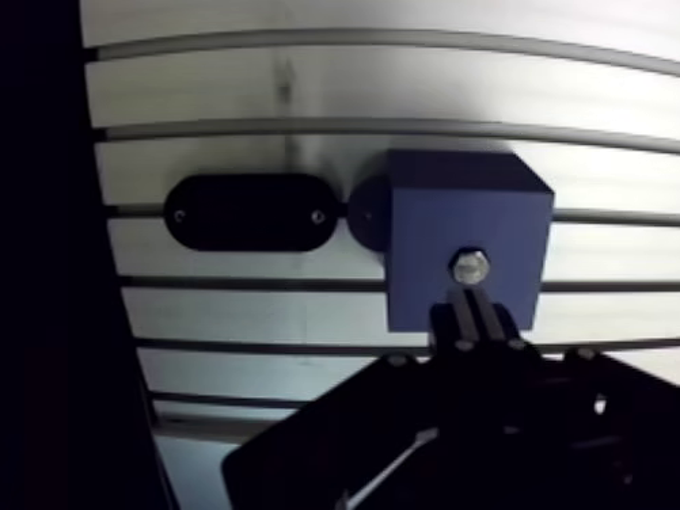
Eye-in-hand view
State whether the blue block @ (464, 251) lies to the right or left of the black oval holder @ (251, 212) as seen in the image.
right
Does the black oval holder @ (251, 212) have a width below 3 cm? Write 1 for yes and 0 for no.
0
